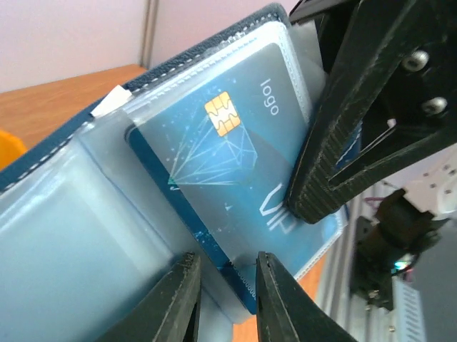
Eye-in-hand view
For someone facing the lens head-on, which arm, left or right, could reach the yellow divided bin at 13,147 without crossing their body? right
Dragging the yellow divided bin at 13,147 to the right in the image: toward the centre or away from the centre? toward the centre
